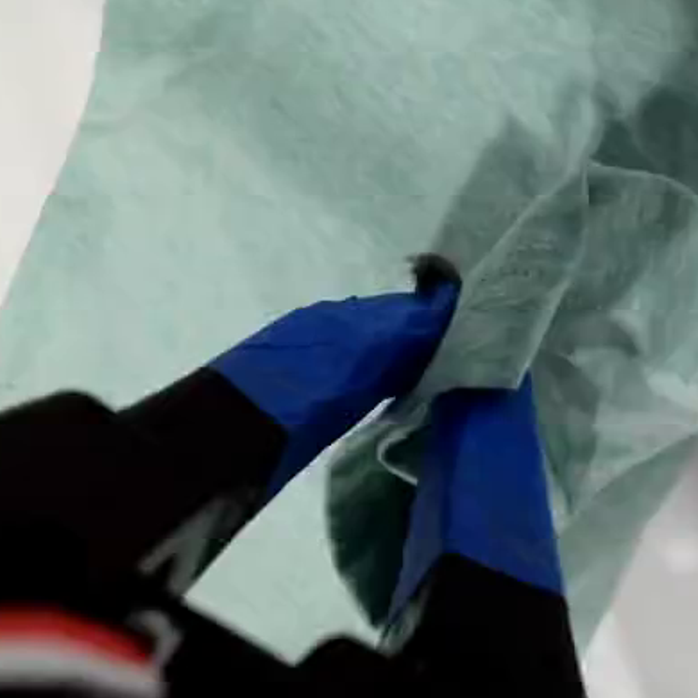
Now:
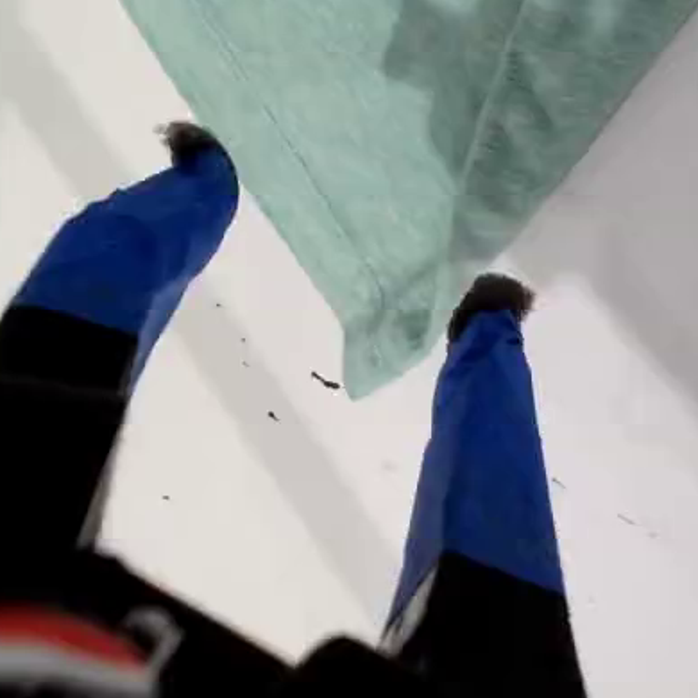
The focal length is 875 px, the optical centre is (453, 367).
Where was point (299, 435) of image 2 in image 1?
out of view
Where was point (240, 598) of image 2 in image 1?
out of view
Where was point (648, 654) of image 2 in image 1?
out of view
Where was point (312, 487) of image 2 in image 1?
out of view
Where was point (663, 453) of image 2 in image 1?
out of view
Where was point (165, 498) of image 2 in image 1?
out of view
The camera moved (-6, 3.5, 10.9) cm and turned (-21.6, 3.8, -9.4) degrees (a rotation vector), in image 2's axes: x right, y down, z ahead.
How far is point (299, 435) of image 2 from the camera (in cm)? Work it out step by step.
Same point in image 1: out of view, so can't triangulate
Depth: about 28.9 cm
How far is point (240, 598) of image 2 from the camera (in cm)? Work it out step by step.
Same point in image 1: out of view, so can't triangulate
Depth: about 35.0 cm
